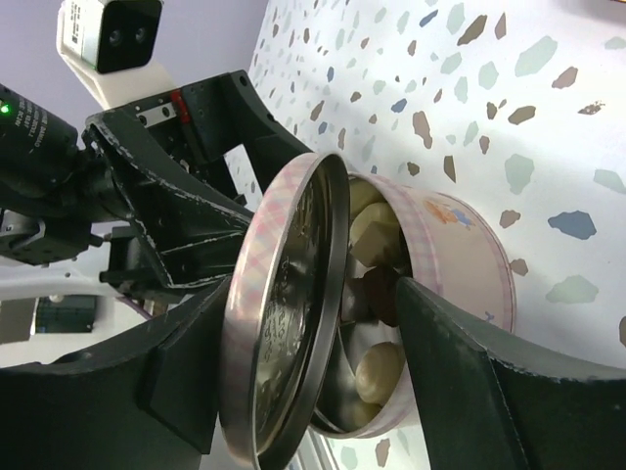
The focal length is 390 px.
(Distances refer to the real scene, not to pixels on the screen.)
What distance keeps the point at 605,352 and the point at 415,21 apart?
0.764 feet

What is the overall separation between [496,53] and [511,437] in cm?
20.3

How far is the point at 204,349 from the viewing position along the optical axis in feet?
0.357

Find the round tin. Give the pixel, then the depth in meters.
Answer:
(461,245), 0.176 meters

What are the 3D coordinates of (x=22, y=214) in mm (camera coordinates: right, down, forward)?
(-226, -20, 289)

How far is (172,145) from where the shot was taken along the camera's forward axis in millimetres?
248

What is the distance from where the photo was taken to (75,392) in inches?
2.07

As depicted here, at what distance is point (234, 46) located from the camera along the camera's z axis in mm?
614

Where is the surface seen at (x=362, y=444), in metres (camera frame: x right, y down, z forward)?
(0.029, 0.141, 0.265)

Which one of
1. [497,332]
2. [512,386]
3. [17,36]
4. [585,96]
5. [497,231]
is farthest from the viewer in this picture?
[17,36]

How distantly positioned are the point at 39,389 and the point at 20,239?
12.49 inches

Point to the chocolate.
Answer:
(376, 367)

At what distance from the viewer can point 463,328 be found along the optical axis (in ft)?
0.305

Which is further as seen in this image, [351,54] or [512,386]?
[351,54]

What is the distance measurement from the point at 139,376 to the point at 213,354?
4.7 centimetres

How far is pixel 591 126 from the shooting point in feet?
0.524

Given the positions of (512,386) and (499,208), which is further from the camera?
(499,208)

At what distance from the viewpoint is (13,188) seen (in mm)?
236

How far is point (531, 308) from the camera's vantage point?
17.4 centimetres
